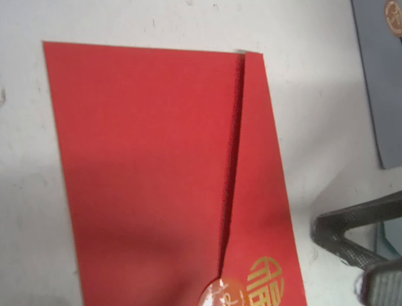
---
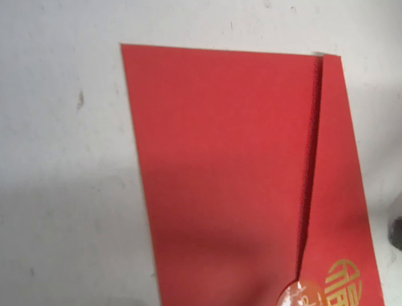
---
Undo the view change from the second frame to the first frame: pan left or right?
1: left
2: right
1
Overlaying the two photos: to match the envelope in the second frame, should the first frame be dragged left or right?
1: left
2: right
2
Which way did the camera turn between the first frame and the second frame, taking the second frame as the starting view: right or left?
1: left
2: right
2
